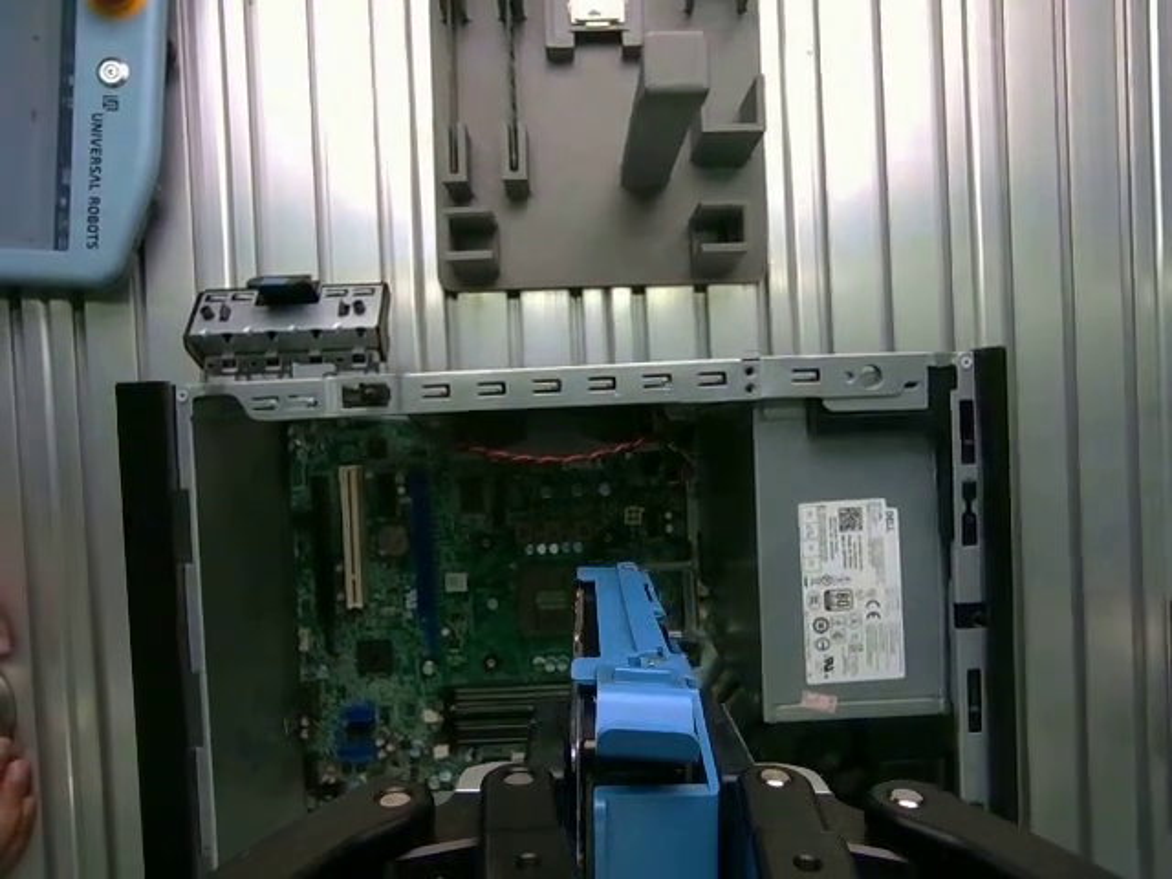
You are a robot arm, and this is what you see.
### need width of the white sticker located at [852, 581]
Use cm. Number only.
4.1

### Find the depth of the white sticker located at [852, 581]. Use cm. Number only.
30.6

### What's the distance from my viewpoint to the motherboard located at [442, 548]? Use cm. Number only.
44.6

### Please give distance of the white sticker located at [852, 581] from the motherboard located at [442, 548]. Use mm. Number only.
245

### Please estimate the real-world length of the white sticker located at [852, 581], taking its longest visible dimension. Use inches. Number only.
3.1

